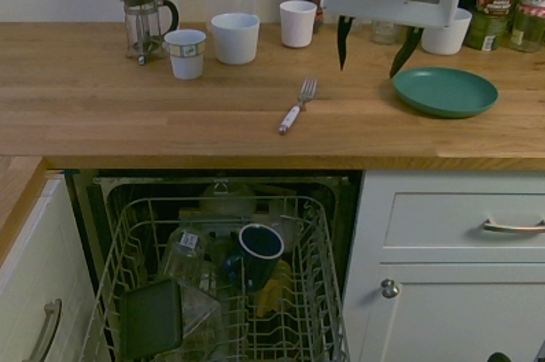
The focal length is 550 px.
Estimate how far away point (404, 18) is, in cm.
82.1
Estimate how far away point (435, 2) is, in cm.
79.8
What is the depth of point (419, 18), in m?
0.818
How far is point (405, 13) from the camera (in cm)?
81.5
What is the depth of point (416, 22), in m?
0.823
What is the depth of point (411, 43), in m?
0.856
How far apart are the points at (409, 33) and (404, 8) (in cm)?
4.6
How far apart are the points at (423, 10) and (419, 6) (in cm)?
0.9
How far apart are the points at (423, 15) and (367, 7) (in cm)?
8.4
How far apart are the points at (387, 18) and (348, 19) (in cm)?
6.0
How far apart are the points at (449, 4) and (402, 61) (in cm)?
11.2
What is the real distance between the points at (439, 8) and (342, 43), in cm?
15.1
